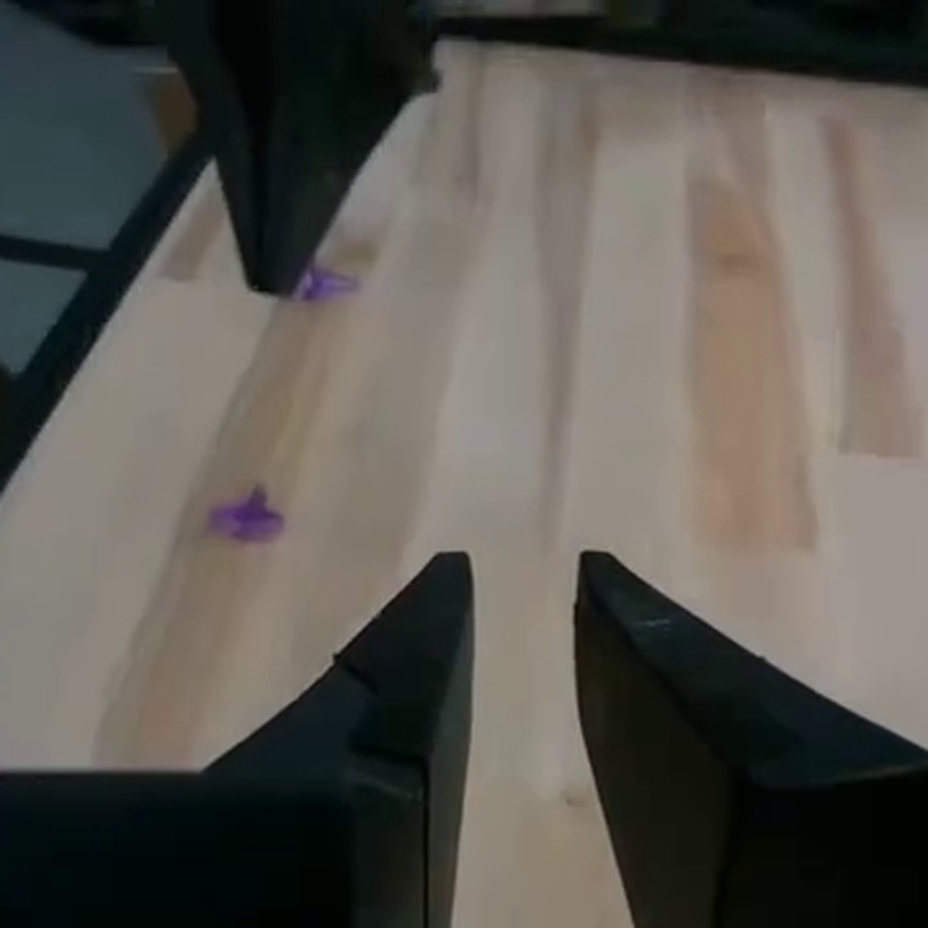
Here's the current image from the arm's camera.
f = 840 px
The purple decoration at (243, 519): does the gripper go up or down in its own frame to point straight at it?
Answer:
It's down in the gripper's frame.
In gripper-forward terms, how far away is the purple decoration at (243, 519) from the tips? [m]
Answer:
Around 0.158m forward.
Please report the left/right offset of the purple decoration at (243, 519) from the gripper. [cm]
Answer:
Probably 8.2cm to the left.
